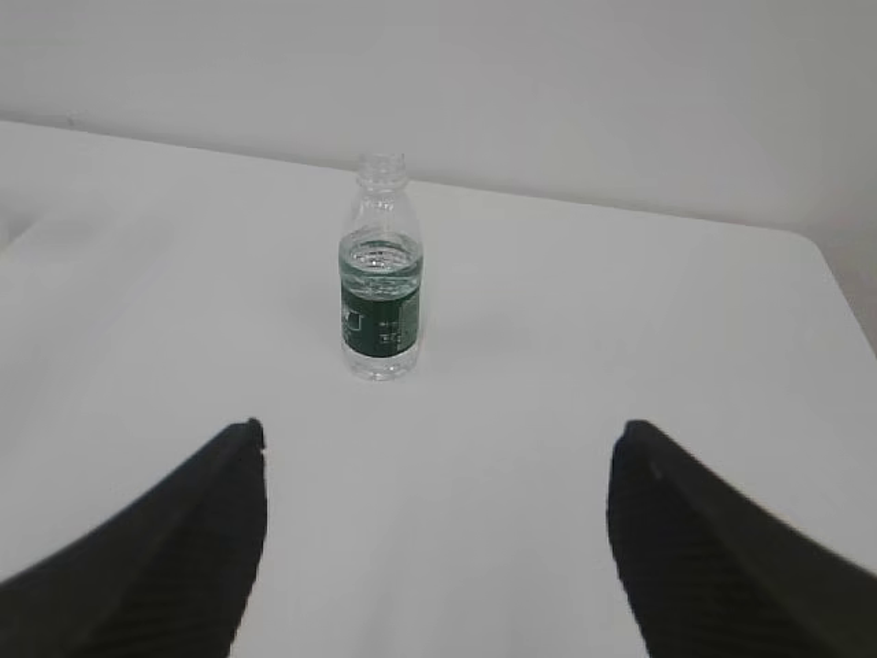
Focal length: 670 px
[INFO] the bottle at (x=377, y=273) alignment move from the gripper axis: 1.3 inches left / 3.8 inches down.
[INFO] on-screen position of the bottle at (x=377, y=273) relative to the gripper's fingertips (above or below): Above.
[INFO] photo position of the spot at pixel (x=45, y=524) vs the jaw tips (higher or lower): Lower.
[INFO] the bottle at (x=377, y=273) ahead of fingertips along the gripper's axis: 12.8 inches.
